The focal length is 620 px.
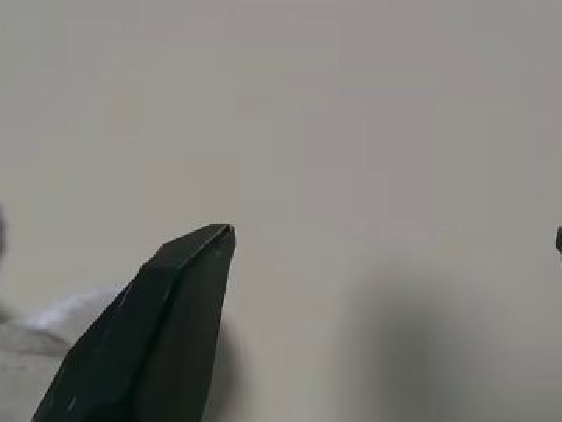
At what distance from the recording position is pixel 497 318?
15.7cm

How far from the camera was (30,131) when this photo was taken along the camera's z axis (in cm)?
26.0

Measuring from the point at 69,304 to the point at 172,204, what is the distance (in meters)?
0.046

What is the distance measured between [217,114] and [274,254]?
0.065m

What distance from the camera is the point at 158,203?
0.711ft

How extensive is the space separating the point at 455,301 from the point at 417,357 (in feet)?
0.059

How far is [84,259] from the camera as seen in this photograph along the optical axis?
0.216 meters

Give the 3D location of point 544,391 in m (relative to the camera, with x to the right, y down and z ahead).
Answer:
(0.064, 0.044, 0.145)

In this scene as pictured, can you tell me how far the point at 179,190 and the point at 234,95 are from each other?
4.2cm

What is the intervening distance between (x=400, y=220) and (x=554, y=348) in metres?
0.055

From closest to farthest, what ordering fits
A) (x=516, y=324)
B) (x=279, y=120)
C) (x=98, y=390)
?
1. (x=98, y=390)
2. (x=516, y=324)
3. (x=279, y=120)

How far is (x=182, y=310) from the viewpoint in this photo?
0.331 ft

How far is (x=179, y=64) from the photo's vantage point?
9.82 inches

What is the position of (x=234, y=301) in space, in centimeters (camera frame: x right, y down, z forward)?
(-1.4, 2.7, 18.8)

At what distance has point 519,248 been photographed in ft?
0.537

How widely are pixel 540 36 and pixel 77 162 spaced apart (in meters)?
0.174

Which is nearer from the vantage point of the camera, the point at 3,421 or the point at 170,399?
the point at 170,399

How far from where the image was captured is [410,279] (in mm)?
171

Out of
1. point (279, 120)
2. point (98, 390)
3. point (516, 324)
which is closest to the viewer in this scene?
point (98, 390)

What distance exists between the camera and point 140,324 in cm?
9.3

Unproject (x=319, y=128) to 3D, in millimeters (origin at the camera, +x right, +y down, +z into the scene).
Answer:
(14, -28, 208)

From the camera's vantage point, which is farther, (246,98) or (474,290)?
(246,98)

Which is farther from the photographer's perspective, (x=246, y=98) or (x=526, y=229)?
(x=246, y=98)
